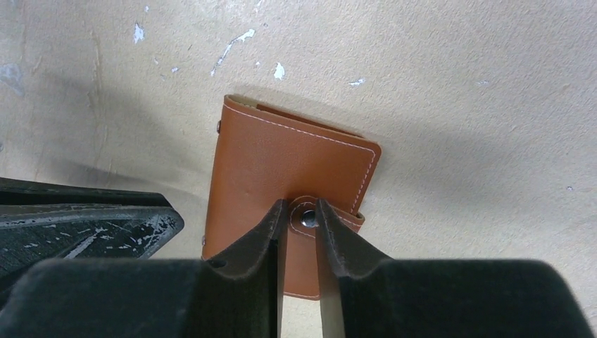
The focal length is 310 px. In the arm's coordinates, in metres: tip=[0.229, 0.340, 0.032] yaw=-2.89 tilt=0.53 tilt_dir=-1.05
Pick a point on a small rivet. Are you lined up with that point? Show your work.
Small rivet: at (308, 218)
Where the gripper would land: (302, 199)
Offset right in the image ≈ 0.004 m
Offset up in the image ≈ -0.010 m
Image right, in the arm's axes = (cos(yaw), sin(yaw)) = (cos(-2.89), sin(-2.89)) = (-0.969, -0.249)
Image up, in the arm's axes = (-sin(yaw), cos(yaw)) = (0.249, -0.969)
Move = offset right × image right + offset up × image up = 0.004 × (-0.969, -0.249) + (-0.010) × (0.249, -0.969) = (-0.006, 0.009) m
New position = tip + move = (0.229, 0.340) + (-0.006, 0.009) = (0.223, 0.349) m
Length of the move = √((-0.006)² + 0.009²) = 0.011 m
Lined up (within 0.02 m)? 0.011 < 0.02, so yes
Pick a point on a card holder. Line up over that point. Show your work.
Card holder: at (286, 158)
Where the gripper would land: (302, 199)
Offset right in the image ≈ -0.008 m
Offset up in the image ≈ 0.022 m
Image right, in the arm's axes = (cos(yaw), sin(yaw)) = (cos(-2.89), sin(-2.89)) = (-0.969, -0.249)
Image up, in the arm's axes = (-sin(yaw), cos(yaw)) = (0.249, -0.969)
Move = offset right × image right + offset up × image up = -0.008 × (-0.969, -0.249) + 0.022 × (0.249, -0.969) = (0.013, -0.019) m
New position = tip + move = (0.229, 0.340) + (0.013, -0.019) = (0.242, 0.321) m
Length of the move = √(0.013² + (-0.019)²) = 0.023 m
Lined up to begin with (within 0.02 m)? 0.023 ≥ 0.02, so no
